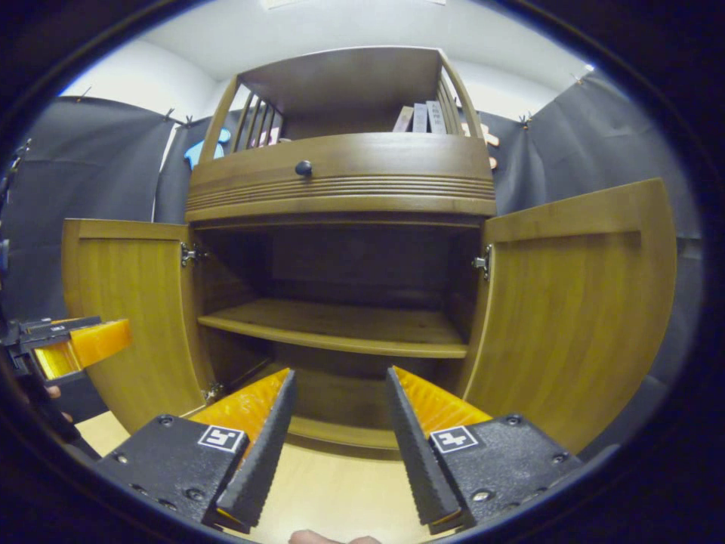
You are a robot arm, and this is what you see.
The depth of the shoe cabinet at <339, 182> is 33.6 centimetres.
From the look of it, pixel <250, 297> is 59.5 centimetres from the camera.
Seen from the camera, pixel <277, 168> lies at a depth of 35.4 centimetres.
